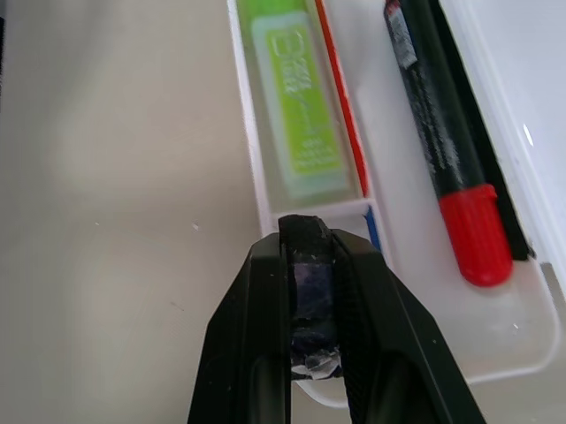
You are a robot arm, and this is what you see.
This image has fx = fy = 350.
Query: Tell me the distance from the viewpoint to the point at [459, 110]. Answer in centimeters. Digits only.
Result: 12.6
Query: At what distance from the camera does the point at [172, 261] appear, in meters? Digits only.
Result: 0.137
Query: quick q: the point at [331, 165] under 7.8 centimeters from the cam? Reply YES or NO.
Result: NO
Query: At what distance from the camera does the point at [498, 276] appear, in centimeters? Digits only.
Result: 11.7
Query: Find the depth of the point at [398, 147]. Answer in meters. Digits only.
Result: 0.140
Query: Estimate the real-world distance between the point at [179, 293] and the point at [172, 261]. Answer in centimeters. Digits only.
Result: 1.3
